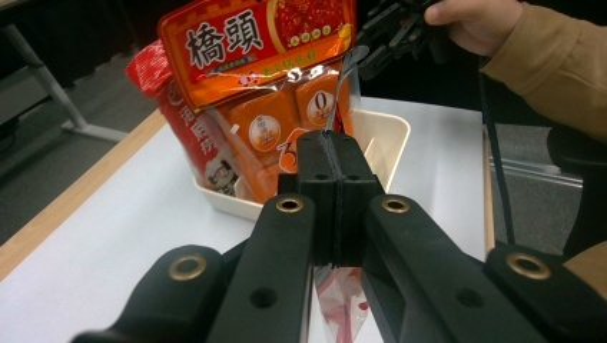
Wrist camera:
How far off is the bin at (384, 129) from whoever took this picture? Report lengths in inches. About 14.6 inches from the camera.
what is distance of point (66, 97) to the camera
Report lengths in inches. 61.5 inches or so.
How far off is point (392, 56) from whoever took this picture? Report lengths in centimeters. Point (392, 56) sits about 35.5 centimeters away.
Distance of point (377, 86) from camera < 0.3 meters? no
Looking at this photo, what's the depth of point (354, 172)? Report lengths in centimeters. Approximately 9.2 centimeters.
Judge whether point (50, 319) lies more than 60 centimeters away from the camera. no
